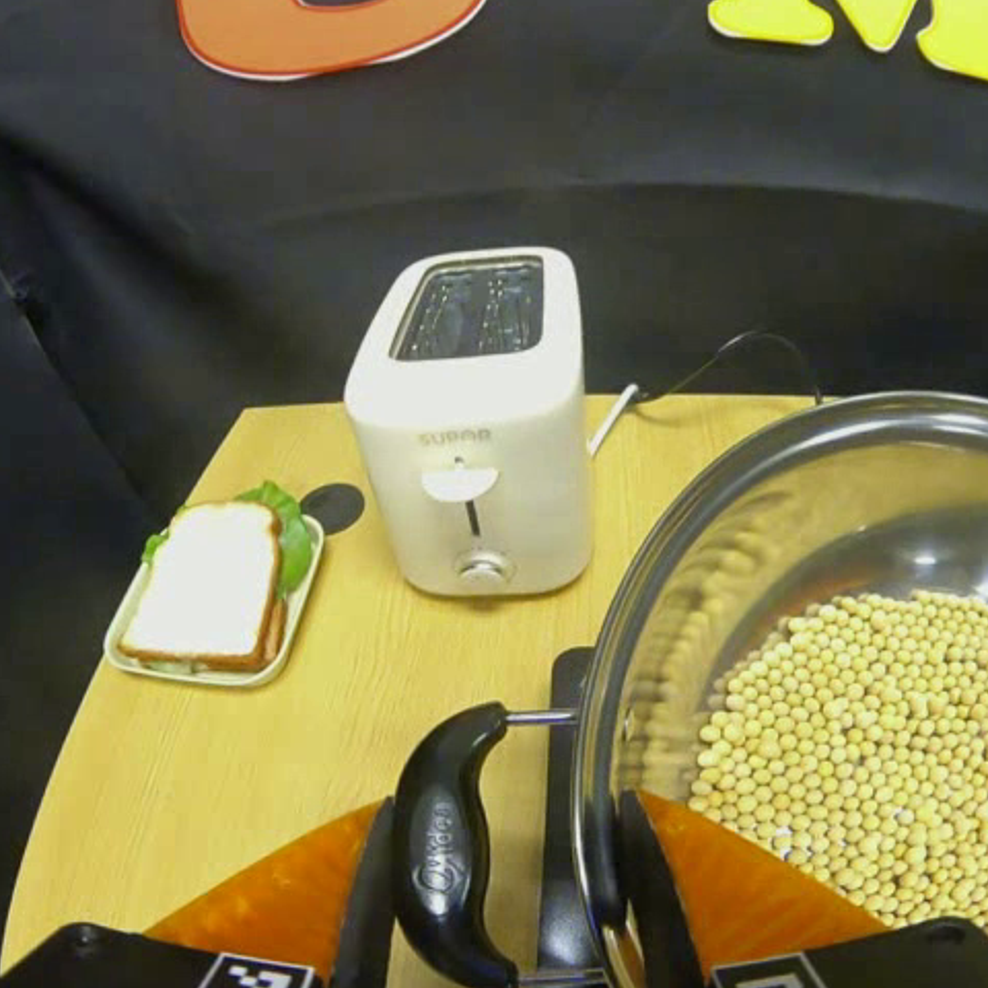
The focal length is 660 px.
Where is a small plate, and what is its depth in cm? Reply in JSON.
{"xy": [202, 678], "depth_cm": 33.7}
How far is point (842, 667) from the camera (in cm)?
21.7
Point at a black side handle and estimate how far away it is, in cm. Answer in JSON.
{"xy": [441, 828], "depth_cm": 12.5}
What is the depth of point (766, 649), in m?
0.226
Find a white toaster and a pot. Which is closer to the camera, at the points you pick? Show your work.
White toaster: pixel (468, 365), depth ≈ 29.1 cm
Pot: pixel (898, 492), depth ≈ 22.2 cm
Depths: 22.2 < 29.1
Answer: pot
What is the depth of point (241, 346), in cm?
58.7
